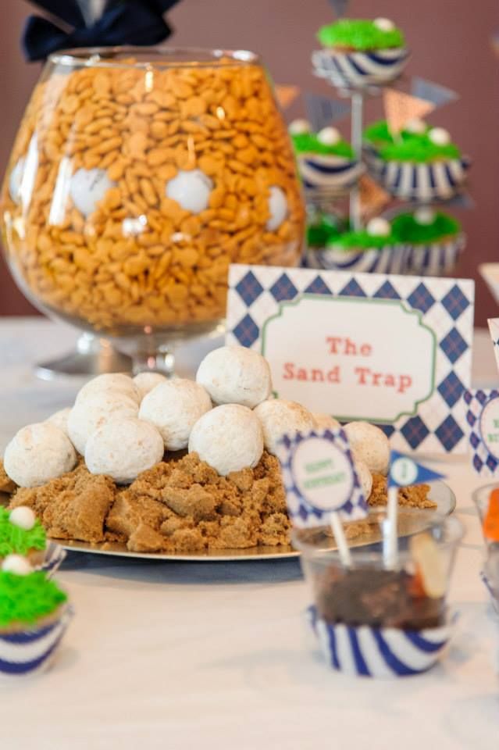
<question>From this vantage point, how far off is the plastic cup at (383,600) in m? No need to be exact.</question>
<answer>The depth is 0.81 metres.</answer>
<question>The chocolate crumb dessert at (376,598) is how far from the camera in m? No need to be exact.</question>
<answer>Roughly 0.81 metres from the viewpoint.</answer>
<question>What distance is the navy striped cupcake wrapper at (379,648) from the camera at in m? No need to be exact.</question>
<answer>Roughly 0.82 metres.</answer>
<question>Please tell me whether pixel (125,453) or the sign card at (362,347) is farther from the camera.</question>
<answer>The sign card at (362,347) is further.</answer>
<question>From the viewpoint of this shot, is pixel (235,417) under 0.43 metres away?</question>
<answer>no</answer>
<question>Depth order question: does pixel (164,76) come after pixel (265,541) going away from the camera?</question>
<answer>yes</answer>
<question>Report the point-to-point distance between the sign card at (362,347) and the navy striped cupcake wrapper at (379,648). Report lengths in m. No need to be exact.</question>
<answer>I get 0.39 metres.</answer>
